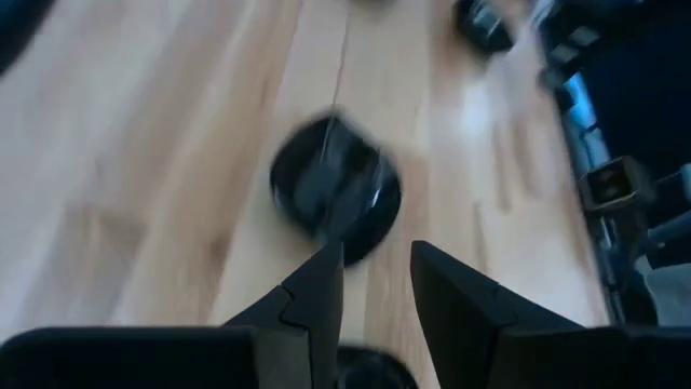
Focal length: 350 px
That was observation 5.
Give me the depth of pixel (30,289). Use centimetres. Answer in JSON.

{"result_cm": 15.6}

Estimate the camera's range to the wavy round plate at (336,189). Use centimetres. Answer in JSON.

{"result_cm": 20.4}

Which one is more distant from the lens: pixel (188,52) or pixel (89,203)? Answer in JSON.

{"result": "pixel (188,52)"}

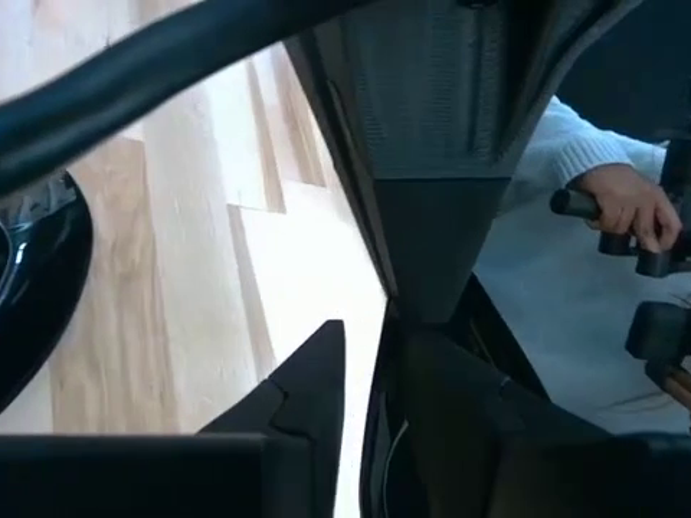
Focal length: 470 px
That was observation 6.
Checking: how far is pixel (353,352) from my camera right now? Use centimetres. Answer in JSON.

{"result_cm": 28.5}

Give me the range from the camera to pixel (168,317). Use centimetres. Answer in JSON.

{"result_cm": 20.2}

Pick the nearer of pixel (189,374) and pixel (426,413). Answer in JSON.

{"result": "pixel (426,413)"}

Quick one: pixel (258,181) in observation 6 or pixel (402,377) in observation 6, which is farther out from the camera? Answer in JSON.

{"result": "pixel (258,181) in observation 6"}

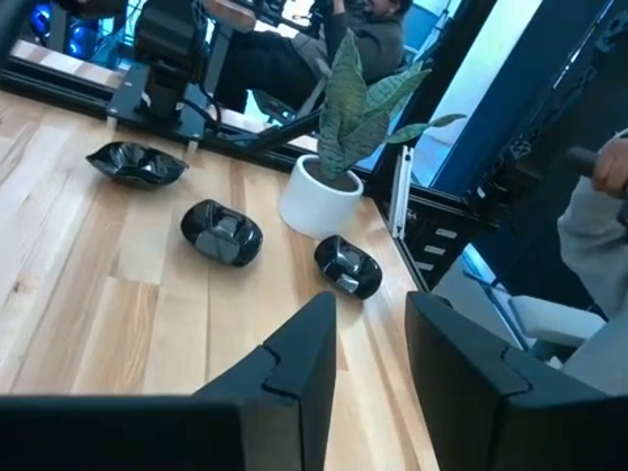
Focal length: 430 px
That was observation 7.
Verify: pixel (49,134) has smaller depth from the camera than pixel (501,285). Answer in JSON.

{"result": true}

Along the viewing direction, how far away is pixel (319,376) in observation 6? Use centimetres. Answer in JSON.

{"result_cm": 7.5}

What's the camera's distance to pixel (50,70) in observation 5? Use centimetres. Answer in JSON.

{"result_cm": 20.0}

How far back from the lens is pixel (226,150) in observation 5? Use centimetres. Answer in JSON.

{"result_cm": 22.3}

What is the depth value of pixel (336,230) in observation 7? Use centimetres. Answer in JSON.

{"result_cm": 56.9}

